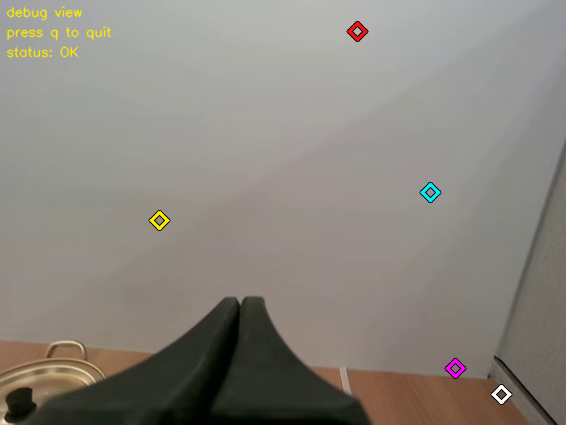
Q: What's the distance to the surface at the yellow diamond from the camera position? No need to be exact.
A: About 52cm from the camera.
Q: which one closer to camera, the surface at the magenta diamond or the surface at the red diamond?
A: It's the surface at the red diamond.
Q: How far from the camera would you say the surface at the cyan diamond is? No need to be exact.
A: The camera is 51cm from the surface at the cyan diamond.
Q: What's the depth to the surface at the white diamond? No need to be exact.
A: It's about 57cm away.
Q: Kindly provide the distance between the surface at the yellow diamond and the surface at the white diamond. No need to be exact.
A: Around 62cm, point to point.
